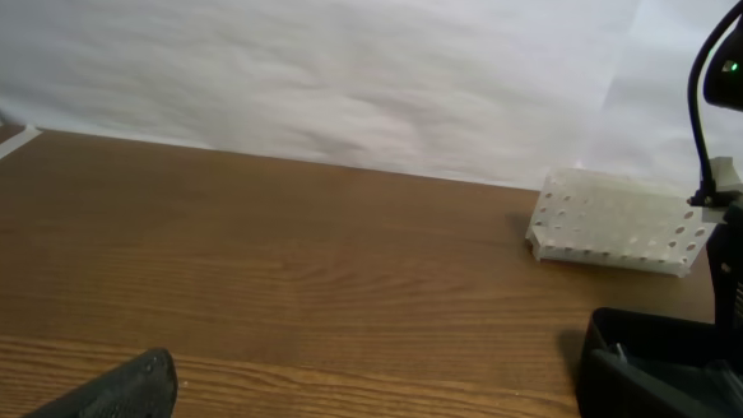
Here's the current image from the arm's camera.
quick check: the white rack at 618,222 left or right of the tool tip Right
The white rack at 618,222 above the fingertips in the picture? Yes
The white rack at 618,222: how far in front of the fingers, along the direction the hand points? 0.351 metres
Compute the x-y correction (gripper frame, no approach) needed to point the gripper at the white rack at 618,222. 0.248 metres right, 0.127 metres down
